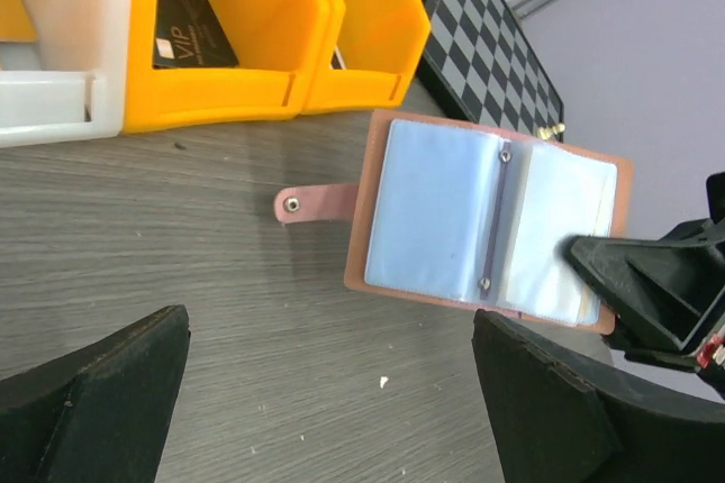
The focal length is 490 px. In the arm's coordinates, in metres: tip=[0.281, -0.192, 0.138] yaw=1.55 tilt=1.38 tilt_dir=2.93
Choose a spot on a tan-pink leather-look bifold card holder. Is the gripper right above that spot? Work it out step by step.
Tan-pink leather-look bifold card holder: at (465, 204)
Where the gripper would land: (151, 377)
Gap right in the picture ≈ 0.107 m
Gap up in the picture ≈ 0.090 m
Picture right, in the arm's axes = (cos(yaw), sin(yaw)) = (cos(1.55), sin(1.55)) = (0.021, 1.000)
Picture up, in the arm's axes = (-sin(yaw), cos(yaw)) = (-1.000, 0.021)
Move = gap right * picture right + gap up * picture up = 0.107 * (0.021, 1.000) + 0.090 * (-1.000, 0.021) = (-0.088, 0.109) m
Goal = tip + move = (0.281, -0.192) + (-0.088, 0.109) = (0.193, -0.083) m
Distance to move = sqrt((-0.088)^2 + 0.109^2) = 0.140 m
Lined up (within 0.02 m)? 0.140 >= 0.02, so no
